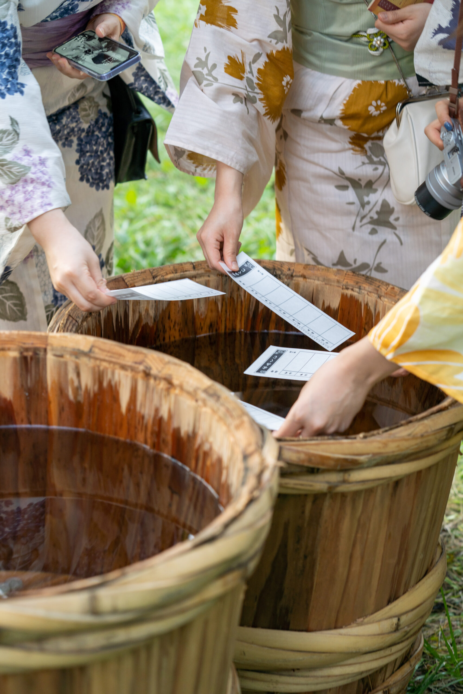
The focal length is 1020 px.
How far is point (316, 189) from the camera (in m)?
1.965
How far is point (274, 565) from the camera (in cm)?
135.7
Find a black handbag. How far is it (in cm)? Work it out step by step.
Position in the image: (131, 132)
Endpoints: (120, 77), (137, 180)
Size in pixels = √((137 - 120)² + (180 - 77)²) = 104 px
Actual size ≈ 20.3 cm
Depth = focal length · actual size / size in pixels = 1020 · 20.3 / 104 = 199.1 cm
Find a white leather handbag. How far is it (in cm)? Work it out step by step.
Position in the image: (411, 145)
Endpoints: (402, 204), (419, 97)
Size in pixels = √((419 - 402)² + (204 - 97)²) = 108 px
Actual size ≈ 18.7 cm
Depth = focal length · actual size / size in pixels = 1020 · 18.7 / 108 = 176.6 cm
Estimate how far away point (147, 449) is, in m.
1.328
